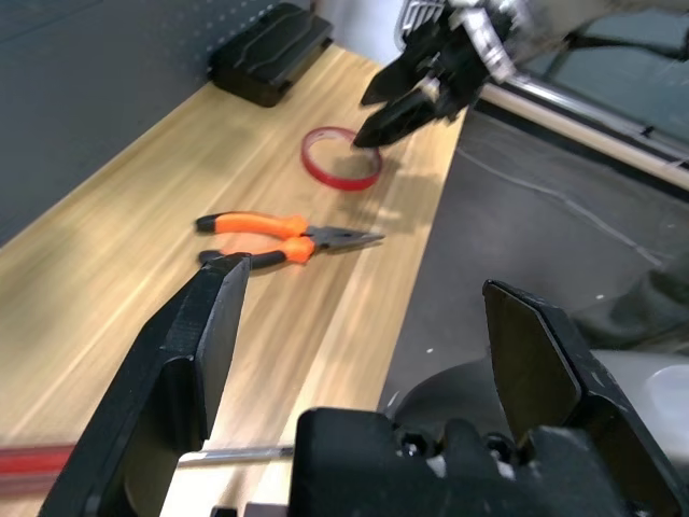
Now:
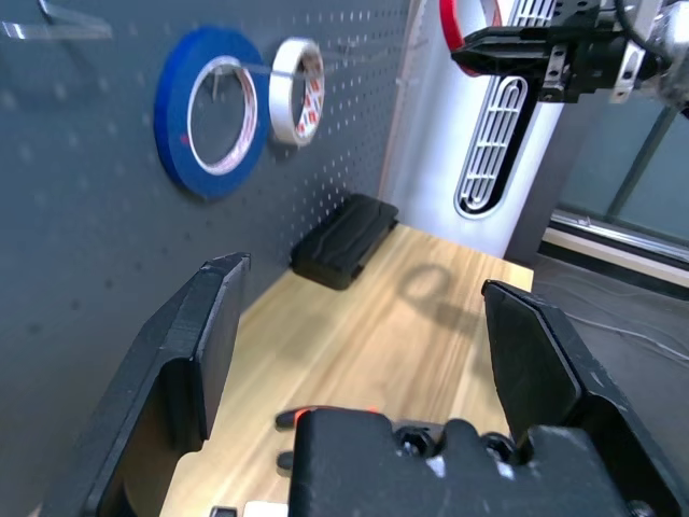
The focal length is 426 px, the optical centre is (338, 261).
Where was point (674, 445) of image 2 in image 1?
[561, 283]
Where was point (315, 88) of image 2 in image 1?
out of view
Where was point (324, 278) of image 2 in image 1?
[248, 92]
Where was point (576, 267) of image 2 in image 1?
[507, 127]
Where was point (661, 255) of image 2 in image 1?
[585, 119]
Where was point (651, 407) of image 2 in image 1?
[550, 254]
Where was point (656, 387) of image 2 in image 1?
[557, 237]
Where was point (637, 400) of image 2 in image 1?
[540, 248]
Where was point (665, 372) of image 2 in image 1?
[567, 225]
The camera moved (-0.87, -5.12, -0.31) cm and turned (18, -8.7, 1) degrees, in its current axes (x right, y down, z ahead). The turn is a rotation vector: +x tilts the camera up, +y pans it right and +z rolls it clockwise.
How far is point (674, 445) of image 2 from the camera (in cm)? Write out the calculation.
In image 1: (561, 283)
Lens distortion: too large to triangulate
Depth ≈ 115.6 cm
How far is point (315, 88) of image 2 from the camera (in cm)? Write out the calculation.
In image 1: out of view, so can't triangulate
Depth ≈ 41.5 cm
